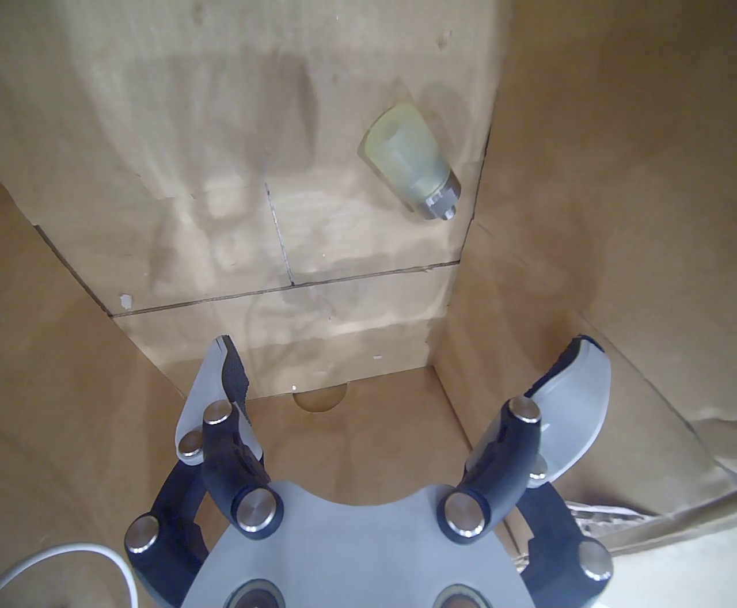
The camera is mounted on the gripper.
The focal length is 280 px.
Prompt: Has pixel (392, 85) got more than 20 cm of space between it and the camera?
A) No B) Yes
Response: A

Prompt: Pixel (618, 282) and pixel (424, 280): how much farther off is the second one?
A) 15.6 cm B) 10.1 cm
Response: B

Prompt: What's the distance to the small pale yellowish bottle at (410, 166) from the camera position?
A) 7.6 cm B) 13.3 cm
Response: B

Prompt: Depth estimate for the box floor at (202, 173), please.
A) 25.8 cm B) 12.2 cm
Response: B

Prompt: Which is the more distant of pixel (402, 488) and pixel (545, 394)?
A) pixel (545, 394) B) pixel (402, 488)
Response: B

